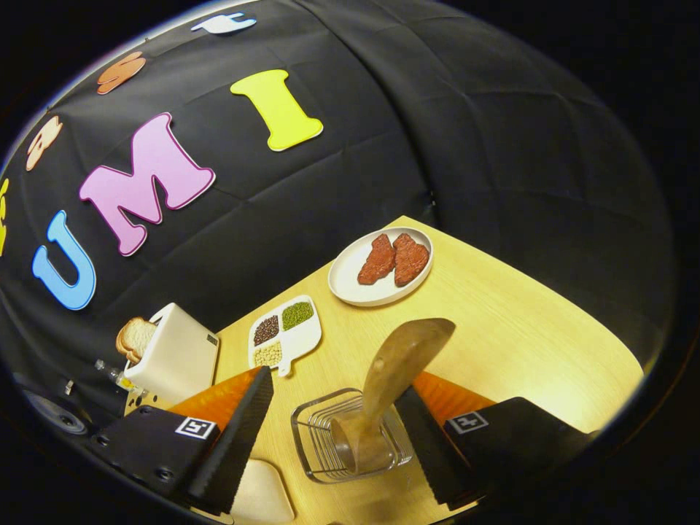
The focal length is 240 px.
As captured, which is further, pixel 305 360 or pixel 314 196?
pixel 314 196

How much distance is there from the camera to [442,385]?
10.3 centimetres

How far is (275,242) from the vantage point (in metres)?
0.615

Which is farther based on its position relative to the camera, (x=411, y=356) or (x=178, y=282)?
(x=178, y=282)

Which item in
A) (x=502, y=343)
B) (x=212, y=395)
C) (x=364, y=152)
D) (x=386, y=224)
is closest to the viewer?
(x=212, y=395)

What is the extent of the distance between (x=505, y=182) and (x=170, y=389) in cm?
102.7

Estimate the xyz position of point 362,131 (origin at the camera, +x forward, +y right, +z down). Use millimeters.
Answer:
(614, 48, -455)

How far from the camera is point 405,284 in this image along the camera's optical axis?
0.367m

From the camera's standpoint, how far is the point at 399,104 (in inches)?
23.05

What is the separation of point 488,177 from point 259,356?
2.678 ft

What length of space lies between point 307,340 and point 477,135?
0.756 m

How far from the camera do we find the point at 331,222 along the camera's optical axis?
674 mm

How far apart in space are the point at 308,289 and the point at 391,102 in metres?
0.727

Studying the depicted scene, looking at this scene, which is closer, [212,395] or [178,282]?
[212,395]

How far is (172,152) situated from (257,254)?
1.333 feet

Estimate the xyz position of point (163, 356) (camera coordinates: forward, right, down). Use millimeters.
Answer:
(288, -332, 195)

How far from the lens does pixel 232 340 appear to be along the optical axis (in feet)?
1.536

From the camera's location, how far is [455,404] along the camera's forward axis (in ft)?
0.269

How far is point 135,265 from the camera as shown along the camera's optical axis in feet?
1.402

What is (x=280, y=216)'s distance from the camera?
0.599m

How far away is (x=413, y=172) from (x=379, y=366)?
789 mm

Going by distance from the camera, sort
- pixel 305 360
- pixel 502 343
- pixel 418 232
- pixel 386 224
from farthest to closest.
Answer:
pixel 386 224
pixel 418 232
pixel 305 360
pixel 502 343

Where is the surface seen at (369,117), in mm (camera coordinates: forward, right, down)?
(606, 75, -519)
